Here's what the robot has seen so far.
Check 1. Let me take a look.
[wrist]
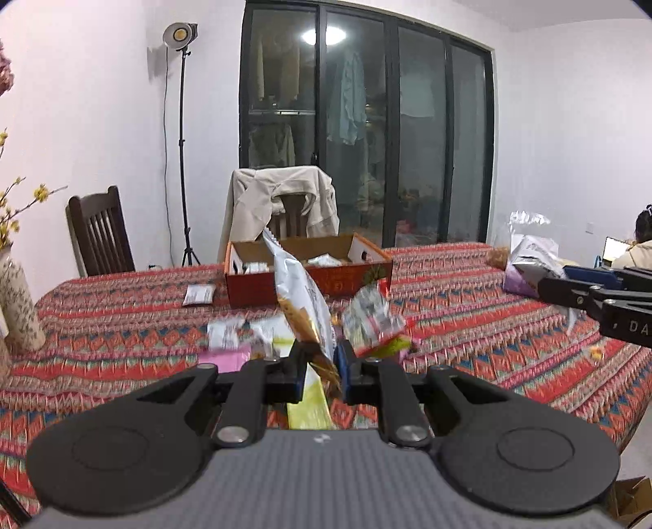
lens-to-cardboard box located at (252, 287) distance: 0.54m
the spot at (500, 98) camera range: 2.24m
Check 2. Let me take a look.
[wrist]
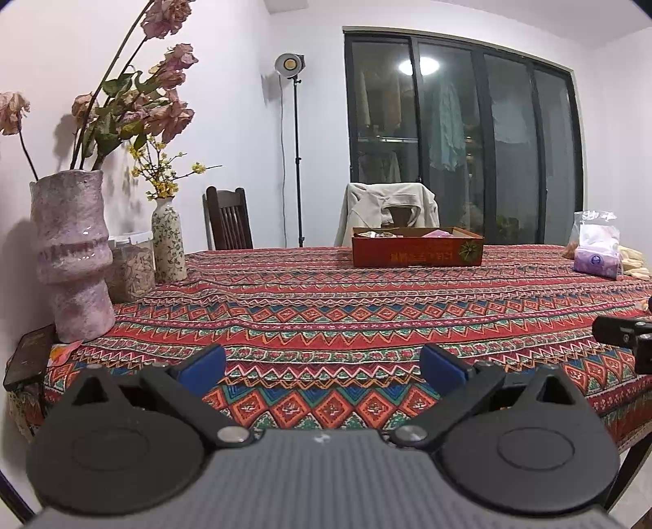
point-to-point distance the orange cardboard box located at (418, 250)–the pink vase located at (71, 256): 0.67m
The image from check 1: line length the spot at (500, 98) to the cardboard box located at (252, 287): 3.02m
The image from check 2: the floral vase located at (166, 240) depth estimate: 0.59m
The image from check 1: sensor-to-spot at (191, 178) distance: 1.72m
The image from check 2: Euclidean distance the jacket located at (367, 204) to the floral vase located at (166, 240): 1.15m
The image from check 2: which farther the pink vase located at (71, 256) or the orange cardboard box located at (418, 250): the orange cardboard box
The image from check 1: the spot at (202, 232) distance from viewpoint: 1.85m
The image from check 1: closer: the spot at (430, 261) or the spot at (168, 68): the spot at (430, 261)
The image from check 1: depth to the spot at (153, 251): 1.50m
